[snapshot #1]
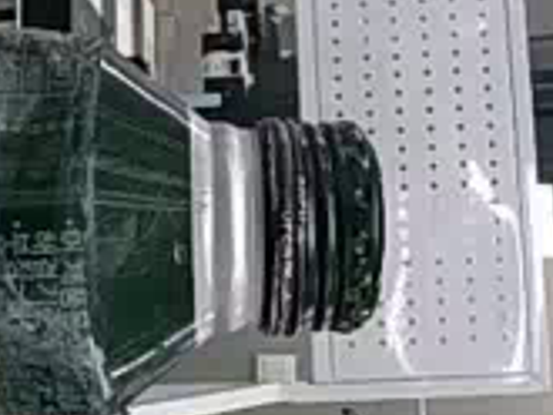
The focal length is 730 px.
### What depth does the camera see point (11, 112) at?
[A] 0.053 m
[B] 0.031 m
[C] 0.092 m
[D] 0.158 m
[C]

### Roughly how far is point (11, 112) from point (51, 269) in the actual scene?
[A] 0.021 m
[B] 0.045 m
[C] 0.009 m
[A]

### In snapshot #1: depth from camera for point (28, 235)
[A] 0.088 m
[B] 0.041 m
[A]

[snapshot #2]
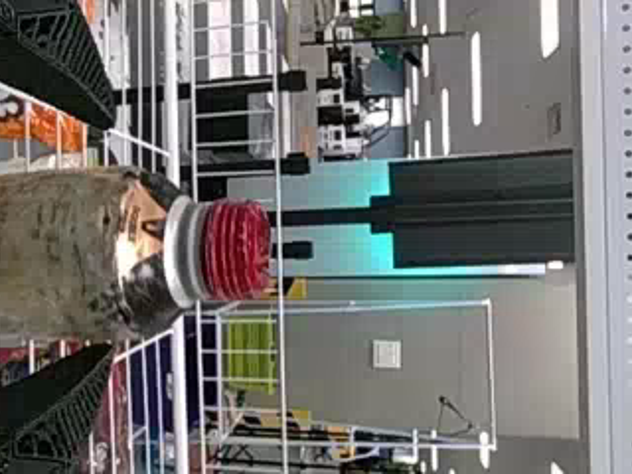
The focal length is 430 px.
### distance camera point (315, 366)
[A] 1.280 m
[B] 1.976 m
[B]

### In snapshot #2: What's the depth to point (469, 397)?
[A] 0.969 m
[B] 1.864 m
[B]

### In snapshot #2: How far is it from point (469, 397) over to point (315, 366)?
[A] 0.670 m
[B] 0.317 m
[A]

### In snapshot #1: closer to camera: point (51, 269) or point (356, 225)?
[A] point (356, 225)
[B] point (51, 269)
[B]

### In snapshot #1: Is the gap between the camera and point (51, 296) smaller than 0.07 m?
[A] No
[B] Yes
[A]

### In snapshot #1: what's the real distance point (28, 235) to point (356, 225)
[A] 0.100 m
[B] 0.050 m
[B]

